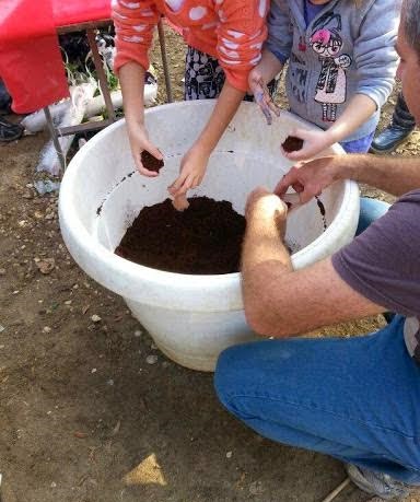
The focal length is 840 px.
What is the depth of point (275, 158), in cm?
211.7
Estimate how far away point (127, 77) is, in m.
2.02
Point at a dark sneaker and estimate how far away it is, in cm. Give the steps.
Pixel: (389, 138)
Endpoints: (370, 151), (412, 127)
Size in pixels = √((412 − 370)² + (151 − 127)²) = 48 px
Real size ≈ 16.5 cm
Distance = focal length × real size / size in pixels = 840 × 16.5 / 48 = 288.8 cm
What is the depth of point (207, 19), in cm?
190.4
